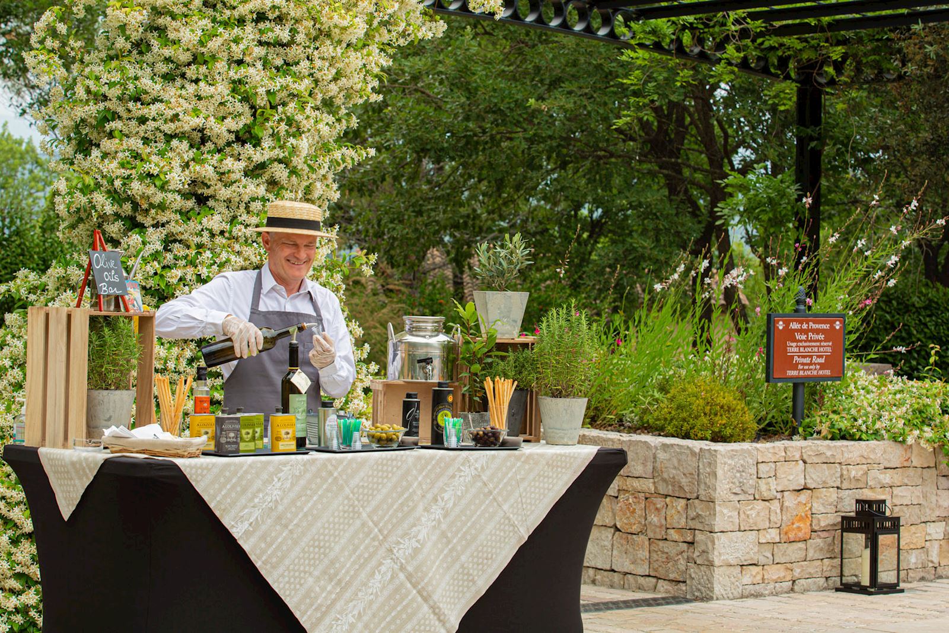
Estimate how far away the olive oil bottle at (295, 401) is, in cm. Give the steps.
Endpoints: (297, 341), (297, 448)
True span ≈ 37.6 cm
Span in pixels = 448 - 341 = 107 px
Focal length ≈ 2130 px
Depth = focal length × true span / span in pixels = 2130 × 37.6 / 107 = 748.5 cm
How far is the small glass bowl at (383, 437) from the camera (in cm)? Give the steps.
Endpoints: (366, 433), (404, 432)
True span ≈ 14.0 cm
Span in pixels = √((404 - 366)² + (433 - 432)²) = 38 px
Depth = focal length × true span / span in pixels = 2130 × 14.0 / 38 = 784.7 cm
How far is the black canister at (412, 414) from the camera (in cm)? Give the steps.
Endpoints: (411, 391), (410, 436)
True span ≈ 17.1 cm
Span in pixels = √((411 - 410)² + (436 - 391)²) = 45 px
Depth = focal length × true span / span in pixels = 2130 × 17.1 / 45 = 809.4 cm
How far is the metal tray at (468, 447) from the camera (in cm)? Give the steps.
Endpoints: (416, 448), (520, 447)
True span ≈ 38.9 cm
Span in pixels = √((520 - 416)² + (448 - 447)²) = 104 px
Depth = focal length × true span / span in pixels = 2130 × 38.9 / 104 = 796.7 cm
